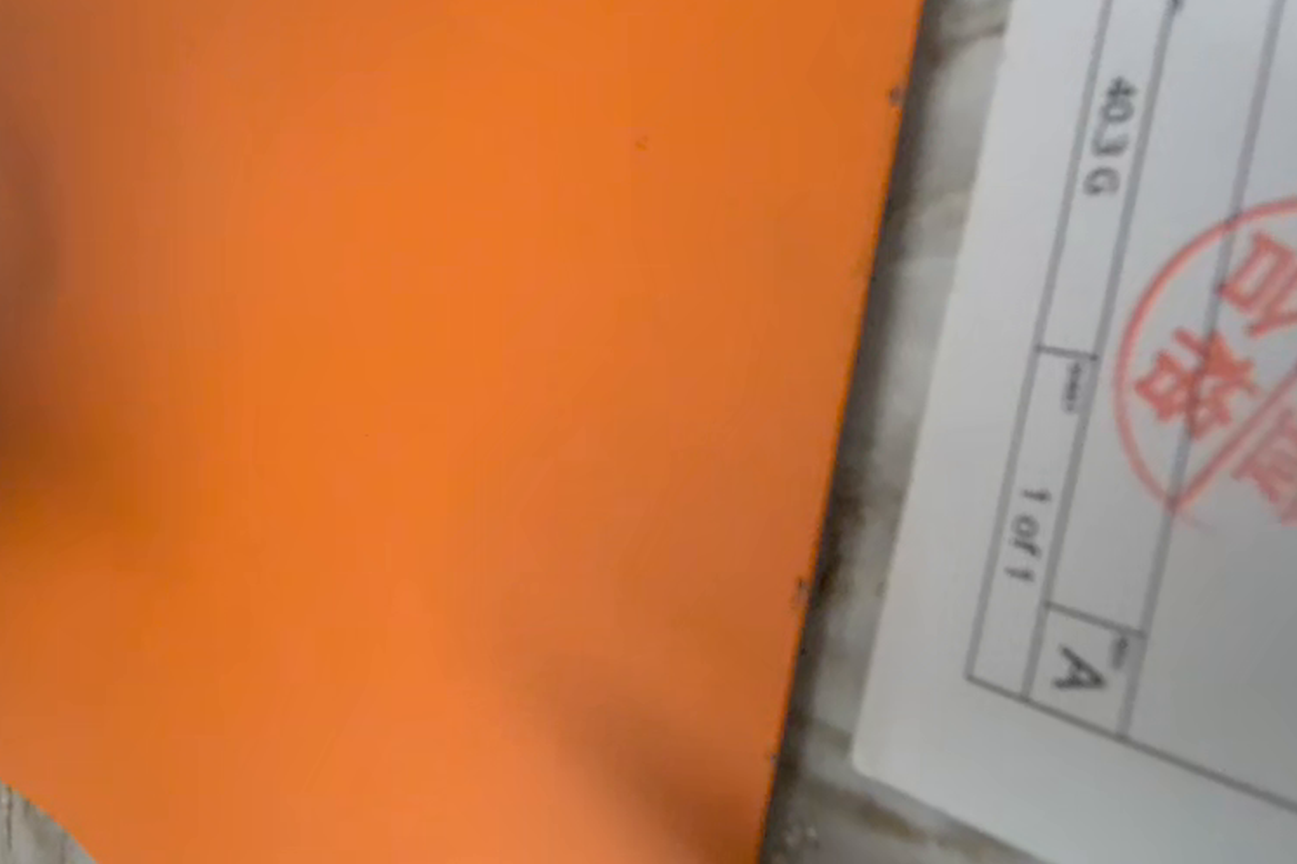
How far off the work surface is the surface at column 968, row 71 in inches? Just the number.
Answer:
0.0
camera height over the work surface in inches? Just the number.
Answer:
3.8
